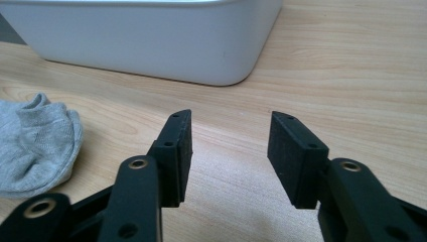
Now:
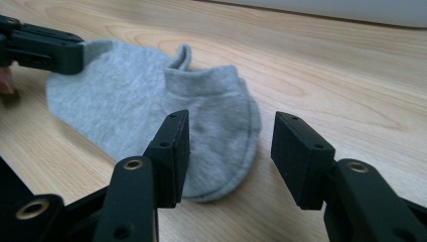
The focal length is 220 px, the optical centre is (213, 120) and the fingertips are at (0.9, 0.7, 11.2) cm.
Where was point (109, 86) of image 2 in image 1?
out of view
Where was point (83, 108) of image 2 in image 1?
out of view
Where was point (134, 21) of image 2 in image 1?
[30, 83]
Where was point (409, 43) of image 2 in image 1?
[210, 95]
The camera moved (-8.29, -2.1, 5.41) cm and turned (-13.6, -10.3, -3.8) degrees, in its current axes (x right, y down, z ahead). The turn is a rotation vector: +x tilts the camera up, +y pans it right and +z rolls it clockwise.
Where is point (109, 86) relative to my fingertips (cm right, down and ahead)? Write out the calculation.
In image 1: out of view, so can't triangulate
Depth by eye ≈ 15.4 cm
Right of the camera = (x - centre x) · depth / focal length = (109 - 213) · 15.4 / 220 = -7.3 cm
Down from the camera = (y - centre y) · depth / focal length = (86 - 120) · 15.4 / 220 = -2.4 cm
Offset = (right, down, depth) - fingertips = (-7.3, -2.4, 15.4) - (0.9, 0.7, 11.2) = (-8.2, -3.1, 4.2) cm
If I closed now, would that point be between the fingertips? no
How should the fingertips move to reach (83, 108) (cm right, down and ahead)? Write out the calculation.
In image 1: out of view, so can't triangulate
Depth by eye ≈ 14.9 cm
Right of the camera = (x - centre x) · depth / focal length = (83 - 213) · 14.9 / 220 = -8.8 cm
Down from the camera = (y - centre y) · depth / focal length = (108 - 120) · 14.9 / 220 = -0.8 cm
Offset = (right, down, depth) - fingertips = (-8.8, -0.8, 14.9) - (0.9, 0.7, 11.2) = (-9.7, -1.5, 3.7) cm
If I closed now, would that point be between the fingertips? no
